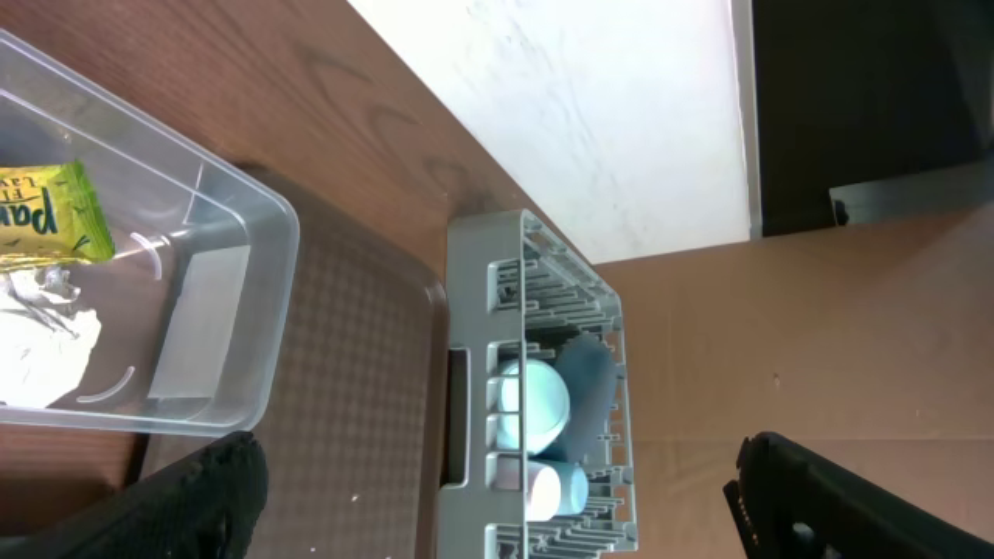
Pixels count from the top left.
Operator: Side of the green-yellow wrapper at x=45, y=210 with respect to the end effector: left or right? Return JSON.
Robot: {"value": "left"}
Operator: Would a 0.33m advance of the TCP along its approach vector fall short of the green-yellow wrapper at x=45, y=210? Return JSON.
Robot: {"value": false}
